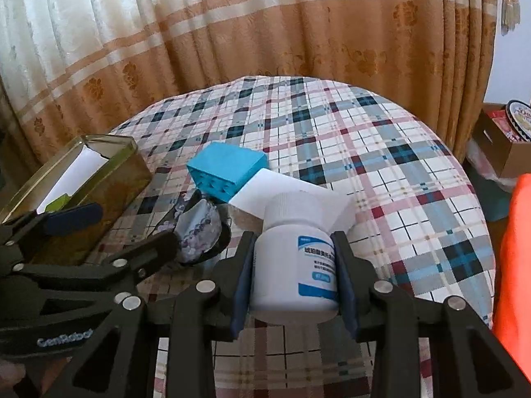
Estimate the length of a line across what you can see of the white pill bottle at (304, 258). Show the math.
Real size ≈ 3.2 cm
Edge pixels: (254, 258), (334, 258)
Size in the image = 334 - 254 = 80 px
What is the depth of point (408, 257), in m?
0.130
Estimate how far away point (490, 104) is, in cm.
68.7
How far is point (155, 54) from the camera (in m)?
0.535
